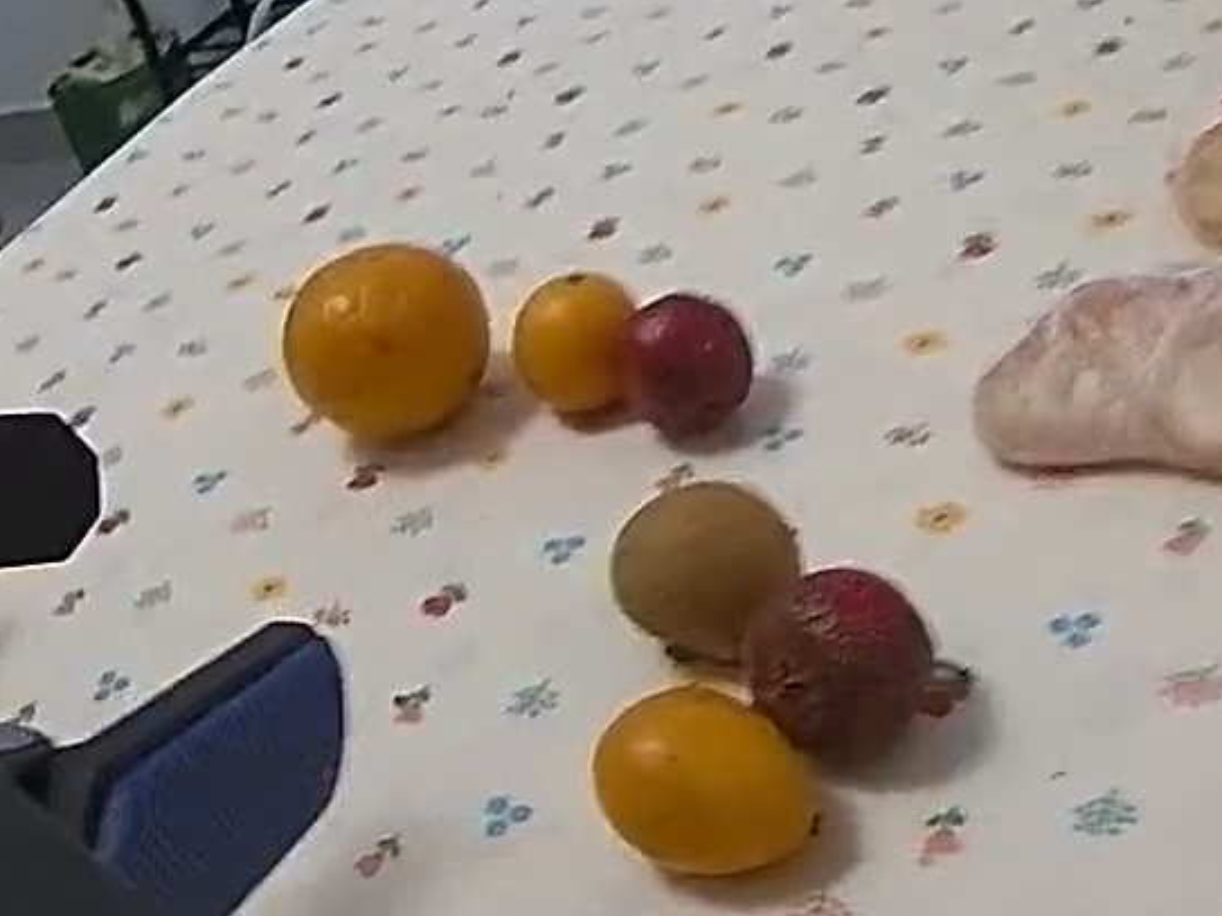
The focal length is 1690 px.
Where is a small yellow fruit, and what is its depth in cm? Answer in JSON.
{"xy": [703, 782], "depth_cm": 19.9}
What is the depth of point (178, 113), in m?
0.509
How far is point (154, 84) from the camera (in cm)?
221.9
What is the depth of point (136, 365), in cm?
36.6
